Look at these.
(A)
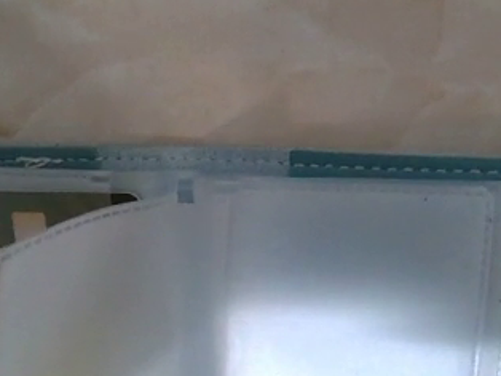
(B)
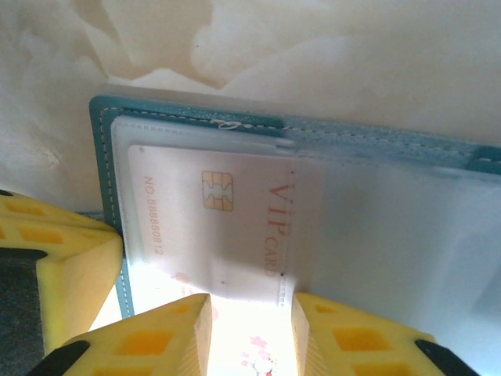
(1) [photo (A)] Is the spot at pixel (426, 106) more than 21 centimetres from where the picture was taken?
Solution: No.
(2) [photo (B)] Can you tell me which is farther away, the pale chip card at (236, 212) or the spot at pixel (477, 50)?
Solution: Between the pale chip card at (236, 212) and the spot at pixel (477, 50), the object deeper in the scene is the pale chip card at (236, 212).
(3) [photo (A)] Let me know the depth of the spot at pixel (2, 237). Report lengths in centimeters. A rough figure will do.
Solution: The camera sees the spot at pixel (2, 237) at a depth of 14 centimetres.
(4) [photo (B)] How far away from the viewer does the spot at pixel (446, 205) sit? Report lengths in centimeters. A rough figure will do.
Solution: The spot at pixel (446, 205) has a depth from the camera of 8 centimetres.
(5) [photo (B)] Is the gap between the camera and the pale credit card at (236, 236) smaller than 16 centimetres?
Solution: Yes.
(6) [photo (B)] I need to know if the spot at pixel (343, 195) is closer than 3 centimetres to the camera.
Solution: No.
